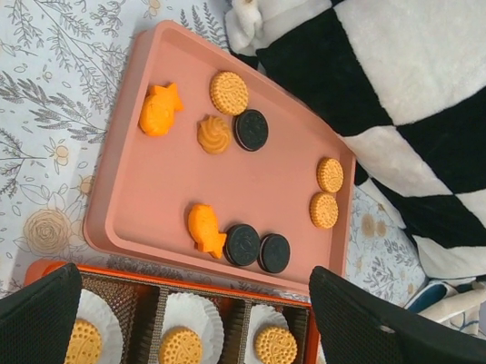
(1) Which way should a wrist camera swing, right or left, to re-center its view from the black cookie at (249, 124) to the orange cookie at (323, 208)?
Solution: Right.
(2) In a horizontally flipped copy of this image, which side of the black cookie at (249, 124) would the orange cookie at (323, 208) be on, left or right?
Solution: Left.
(3) Would pulling the pink tray at (158, 176) to the left bring it closer to the centre of the photo?
Solution: No.
(4) Sliding a ruler held flat across the picture from its top edge downward, which of the orange cookie at (323, 208) or the black cookie at (249, 124) does the ruler reach first?
Solution: The black cookie.
